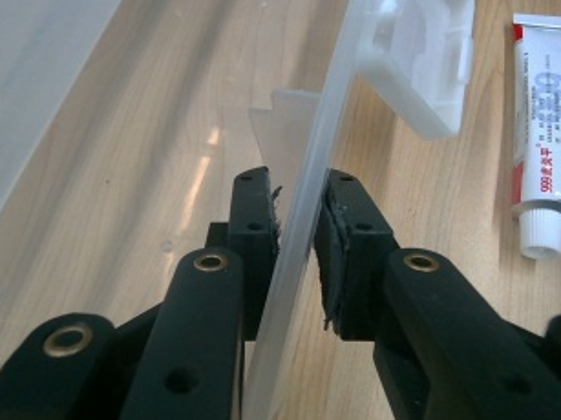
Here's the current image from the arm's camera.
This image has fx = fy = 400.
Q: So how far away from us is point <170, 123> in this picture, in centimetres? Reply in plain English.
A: The estimated depth of point <170, 123> from the camera is 21.4 cm.
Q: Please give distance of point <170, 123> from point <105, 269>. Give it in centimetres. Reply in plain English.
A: The distance from point <170, 123> to point <105, 269> is 8.4 cm.
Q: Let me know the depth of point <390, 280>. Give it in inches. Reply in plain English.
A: Seen from the camera, point <390, 280> lies at a depth of 2.9 in.
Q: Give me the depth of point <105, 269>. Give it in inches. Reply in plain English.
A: From the viewpoint of this photo, point <105, 269> is 7.2 in away.
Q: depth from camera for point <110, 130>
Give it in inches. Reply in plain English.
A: In this image, the depth of point <110, 130> is roughly 8.5 in.
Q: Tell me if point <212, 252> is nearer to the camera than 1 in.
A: no
